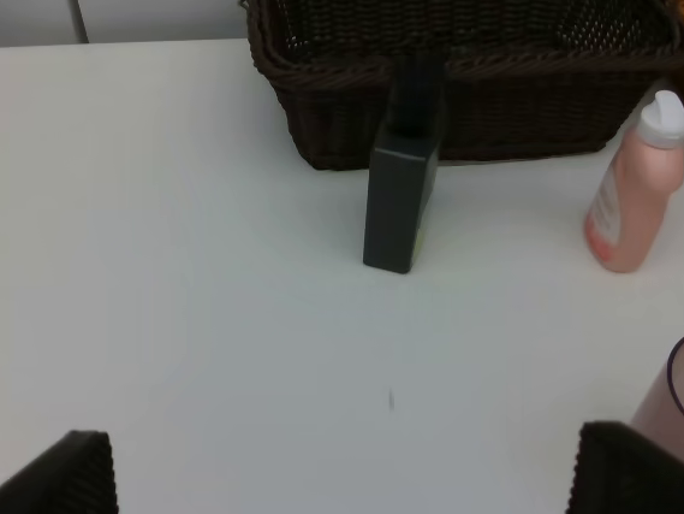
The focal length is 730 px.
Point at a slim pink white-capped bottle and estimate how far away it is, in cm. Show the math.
Pixel: (647, 170)
Edges: (610, 166), (670, 195)
Span in the image = √((670 - 610)² + (195 - 166)²) = 67 px
Real span ≈ 4.1 cm
Depth = focal length × real span / span in the image = 730 × 4.1 / 67 = 44.7 cm
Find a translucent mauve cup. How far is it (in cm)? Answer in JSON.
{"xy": [668, 417], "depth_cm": 32.9}
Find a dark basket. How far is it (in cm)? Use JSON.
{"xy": [553, 59], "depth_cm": 47.2}
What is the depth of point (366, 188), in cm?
54.0
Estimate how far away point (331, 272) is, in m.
0.486
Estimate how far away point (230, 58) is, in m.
0.641
